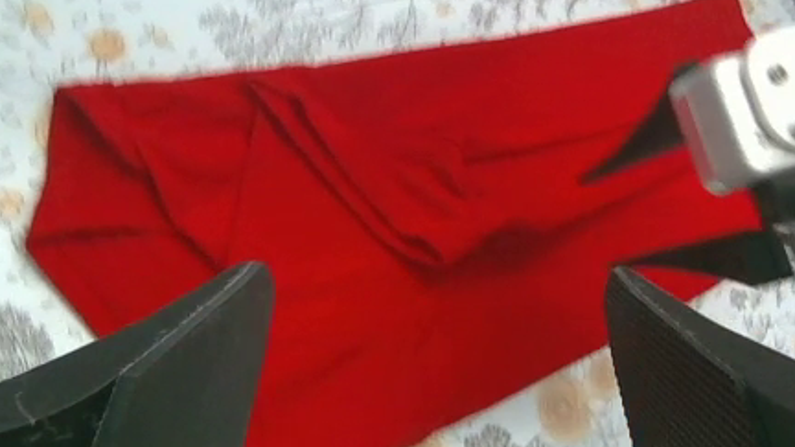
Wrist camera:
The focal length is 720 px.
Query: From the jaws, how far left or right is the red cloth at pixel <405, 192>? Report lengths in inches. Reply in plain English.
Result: For the fingers to line up with the red cloth at pixel <405, 192>, the hand should shift 0.8 inches to the left.
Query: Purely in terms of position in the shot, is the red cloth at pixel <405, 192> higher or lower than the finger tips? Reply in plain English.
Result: In the shot, the red cloth at pixel <405, 192> appears higher than the finger tips.
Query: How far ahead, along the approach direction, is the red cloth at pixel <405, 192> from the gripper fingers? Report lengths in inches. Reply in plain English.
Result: Ignoring sideways offset, the red cloth at pixel <405, 192> is ahead of the fingertips along the gripper's pointing direction by 7.9 inches.
